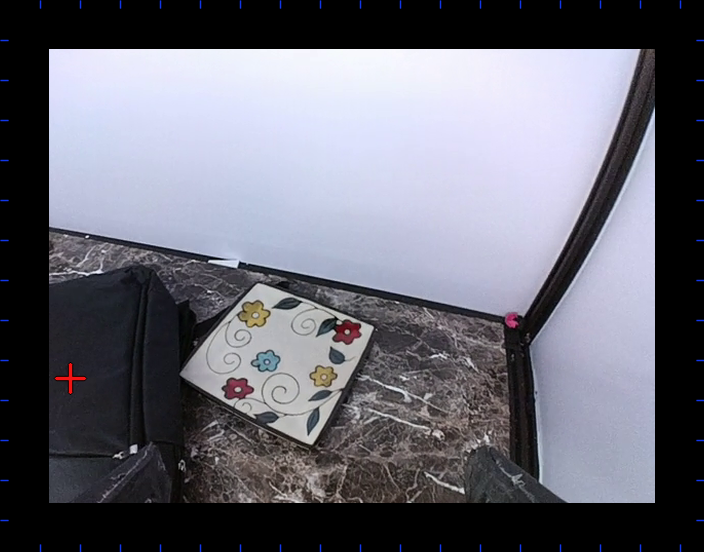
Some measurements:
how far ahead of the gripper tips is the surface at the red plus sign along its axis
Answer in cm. I'd say 19.3 centimetres.
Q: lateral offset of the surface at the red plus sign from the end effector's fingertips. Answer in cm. About 28.6 centimetres to the left.
